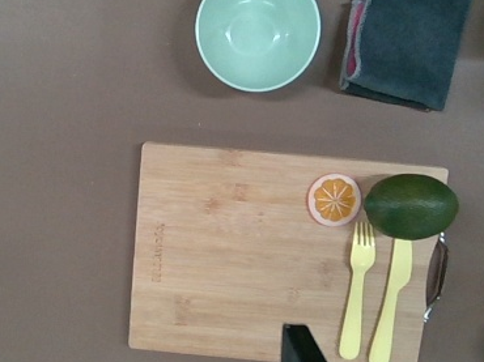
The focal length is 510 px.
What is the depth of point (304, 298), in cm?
56.6
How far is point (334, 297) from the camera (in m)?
0.564
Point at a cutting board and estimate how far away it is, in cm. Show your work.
Pixel: (236, 262)
Endpoints: (277, 360), (295, 156)
Apparent size = √((295 - 277)² + (360 - 156)²) = 205 px
Physical size ≈ 23.7 cm
Depth = focal length · physical size / apparent size = 510 · 23.7 / 205 = 59.0 cm
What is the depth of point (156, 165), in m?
0.552
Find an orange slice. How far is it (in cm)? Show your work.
Pixel: (334, 196)
Endpoints: (334, 174), (334, 225)
Apparent size = 225 - 174 = 51 px
Physical size ≈ 5.6 cm
Depth = focal length · physical size / apparent size = 510 · 5.6 / 51 = 56.0 cm
